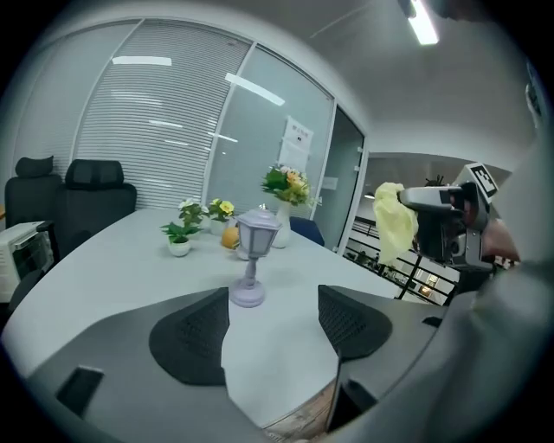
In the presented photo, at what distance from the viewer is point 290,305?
249mm

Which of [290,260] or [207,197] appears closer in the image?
[290,260]

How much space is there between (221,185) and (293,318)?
93.2 cm

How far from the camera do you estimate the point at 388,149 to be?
4.951 feet

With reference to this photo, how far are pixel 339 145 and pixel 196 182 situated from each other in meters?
2.166

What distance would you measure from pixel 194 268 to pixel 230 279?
3.93 inches

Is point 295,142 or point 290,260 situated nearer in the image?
point 290,260

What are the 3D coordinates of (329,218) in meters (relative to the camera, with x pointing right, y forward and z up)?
(0.888, 2.134, 0.067)

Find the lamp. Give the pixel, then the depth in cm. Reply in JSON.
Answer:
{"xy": [254, 257], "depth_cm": 22.1}

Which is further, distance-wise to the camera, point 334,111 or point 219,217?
point 334,111

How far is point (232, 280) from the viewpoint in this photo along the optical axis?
0.940 feet

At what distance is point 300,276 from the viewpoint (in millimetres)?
374

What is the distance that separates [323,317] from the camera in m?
0.079

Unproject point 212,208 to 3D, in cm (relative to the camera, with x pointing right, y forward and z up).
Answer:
(-26.3, 49.8, 5.5)

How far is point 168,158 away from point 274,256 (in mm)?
900

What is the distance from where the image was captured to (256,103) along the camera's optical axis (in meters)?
0.829

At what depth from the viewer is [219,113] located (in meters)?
0.728

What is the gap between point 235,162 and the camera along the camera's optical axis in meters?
0.900
